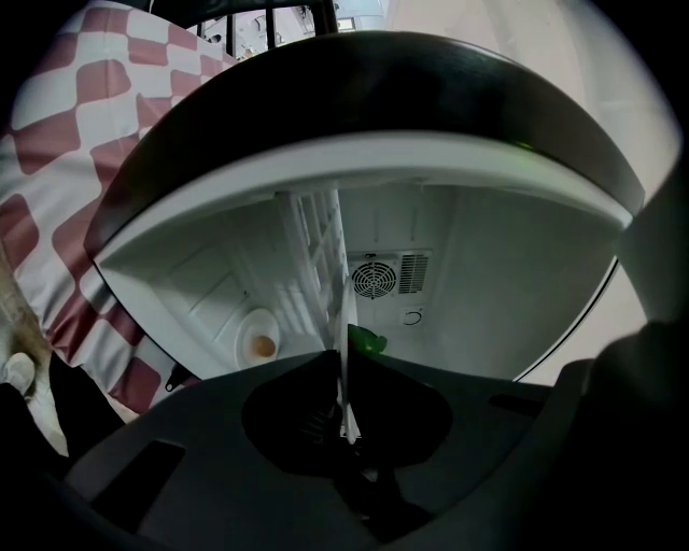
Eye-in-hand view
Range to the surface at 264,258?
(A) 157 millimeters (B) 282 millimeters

B

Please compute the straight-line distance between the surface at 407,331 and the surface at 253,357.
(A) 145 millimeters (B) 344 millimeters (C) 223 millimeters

B

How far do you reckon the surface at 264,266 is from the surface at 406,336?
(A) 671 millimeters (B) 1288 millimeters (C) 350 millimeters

C

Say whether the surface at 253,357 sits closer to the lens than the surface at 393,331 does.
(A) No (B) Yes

B

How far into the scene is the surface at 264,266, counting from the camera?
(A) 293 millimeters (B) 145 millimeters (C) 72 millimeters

A

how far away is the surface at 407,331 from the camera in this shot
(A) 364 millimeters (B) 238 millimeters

A

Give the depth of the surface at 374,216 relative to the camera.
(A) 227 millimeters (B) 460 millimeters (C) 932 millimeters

A

